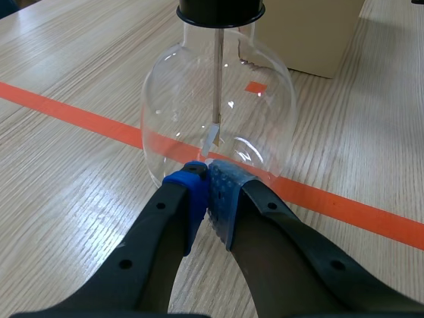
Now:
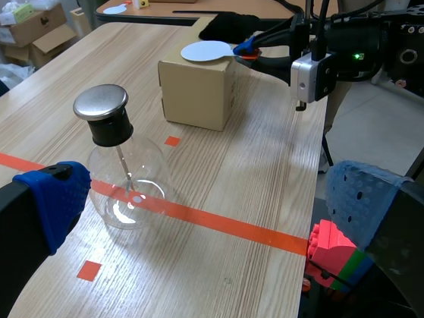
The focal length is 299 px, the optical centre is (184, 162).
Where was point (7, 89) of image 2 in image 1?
[16, 9]
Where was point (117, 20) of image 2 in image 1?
out of view
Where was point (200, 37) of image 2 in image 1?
out of view
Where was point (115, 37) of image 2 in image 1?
out of view
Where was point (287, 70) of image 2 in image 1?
out of view
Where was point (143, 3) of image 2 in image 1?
out of view
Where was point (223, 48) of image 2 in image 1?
out of view
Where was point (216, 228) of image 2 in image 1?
[364, 225]
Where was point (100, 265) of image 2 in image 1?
hidden
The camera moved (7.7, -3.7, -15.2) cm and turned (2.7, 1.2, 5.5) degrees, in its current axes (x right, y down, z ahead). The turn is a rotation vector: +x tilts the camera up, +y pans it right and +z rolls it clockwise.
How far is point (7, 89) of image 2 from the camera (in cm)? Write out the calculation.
Match in image 1: (16, 9)
Lens distortion: small
Corrected for the turn = (16, 9) rotated by (-2.7, -1.2, -5.5) degrees = (-2, 41)
Shift in y = 41 - 89 = -48 px
Pixels from centre = 41 - 162 = -121 px
Depth = (focal length · move down - pixels from centre · move ahead) / shift = (299 · (-3.7) - (-121) · (-15.2)) / (-48) = (-1106.3 - 1839.2) / (-48) = -2945.5 / (-48) = 61.4 cm
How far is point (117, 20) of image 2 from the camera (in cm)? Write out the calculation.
Match in image 1: out of view, so can't triangulate
Estimated depth ≈ 85.1 cm
